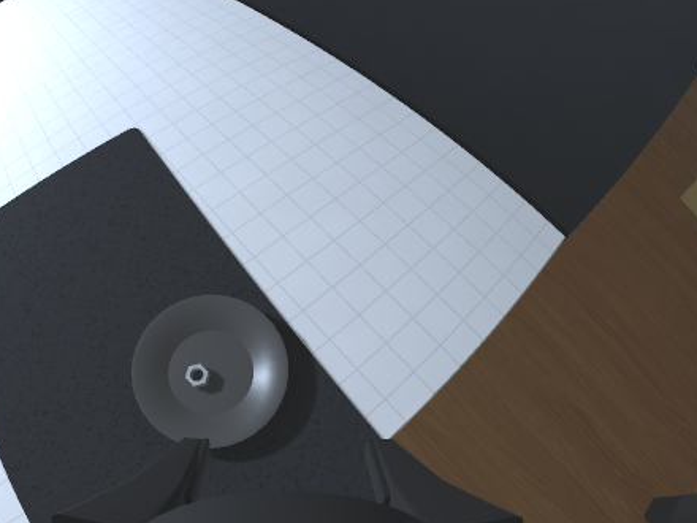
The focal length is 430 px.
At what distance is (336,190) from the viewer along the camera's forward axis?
496mm

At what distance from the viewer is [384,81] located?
701 millimetres

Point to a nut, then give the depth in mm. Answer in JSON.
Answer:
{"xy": [194, 370], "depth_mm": 364}

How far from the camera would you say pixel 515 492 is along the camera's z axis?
1.15 metres

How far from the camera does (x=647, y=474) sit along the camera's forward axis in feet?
3.92

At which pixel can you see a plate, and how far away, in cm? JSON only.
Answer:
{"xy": [228, 360], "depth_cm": 38.0}

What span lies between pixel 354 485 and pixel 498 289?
0.26m

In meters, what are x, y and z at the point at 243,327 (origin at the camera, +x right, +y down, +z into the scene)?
(-0.099, 0.063, 0.391)

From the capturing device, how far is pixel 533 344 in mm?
1389

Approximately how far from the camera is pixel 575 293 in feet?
4.95

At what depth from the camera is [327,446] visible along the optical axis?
1.179 ft

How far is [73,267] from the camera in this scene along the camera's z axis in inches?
15.89

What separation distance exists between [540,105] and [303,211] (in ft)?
1.15

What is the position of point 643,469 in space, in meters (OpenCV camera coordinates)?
(1.127, 0.764, 1.202)
